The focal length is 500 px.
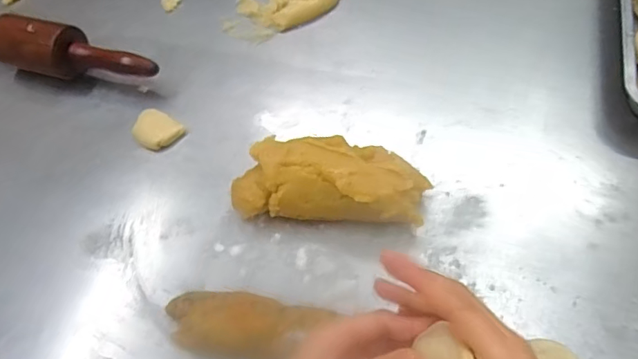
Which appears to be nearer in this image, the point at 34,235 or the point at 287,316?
the point at 287,316

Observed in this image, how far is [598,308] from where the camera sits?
17.14 inches

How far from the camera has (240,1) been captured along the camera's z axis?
0.643 meters

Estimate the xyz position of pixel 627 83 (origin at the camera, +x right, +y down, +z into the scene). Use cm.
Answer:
(31.4, -9.8, 50.3)

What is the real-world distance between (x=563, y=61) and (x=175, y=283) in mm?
496

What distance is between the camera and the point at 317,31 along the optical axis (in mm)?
617

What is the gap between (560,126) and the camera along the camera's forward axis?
1.748 ft

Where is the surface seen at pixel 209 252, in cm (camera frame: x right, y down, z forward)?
(-10.4, 7.0, 47.9)

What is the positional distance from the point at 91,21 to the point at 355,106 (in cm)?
36.7

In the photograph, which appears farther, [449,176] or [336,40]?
[336,40]

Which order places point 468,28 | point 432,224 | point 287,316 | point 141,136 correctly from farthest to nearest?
point 468,28 → point 141,136 → point 432,224 → point 287,316

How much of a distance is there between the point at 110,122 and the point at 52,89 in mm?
94

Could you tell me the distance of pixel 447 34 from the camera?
597 millimetres

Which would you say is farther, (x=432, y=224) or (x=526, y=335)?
(x=432, y=224)

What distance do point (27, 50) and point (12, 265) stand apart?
0.789 ft

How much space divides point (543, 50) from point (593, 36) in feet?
0.225

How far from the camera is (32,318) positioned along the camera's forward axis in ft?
1.490

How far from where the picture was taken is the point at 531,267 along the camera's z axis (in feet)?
1.502

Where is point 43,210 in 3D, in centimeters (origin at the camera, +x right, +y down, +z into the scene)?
(-27.5, 3.1, 50.6)

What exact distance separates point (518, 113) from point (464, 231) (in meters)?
0.158

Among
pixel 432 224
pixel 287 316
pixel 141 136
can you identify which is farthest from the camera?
pixel 141 136

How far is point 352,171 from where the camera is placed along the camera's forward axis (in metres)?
0.459

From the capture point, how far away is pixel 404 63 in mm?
580
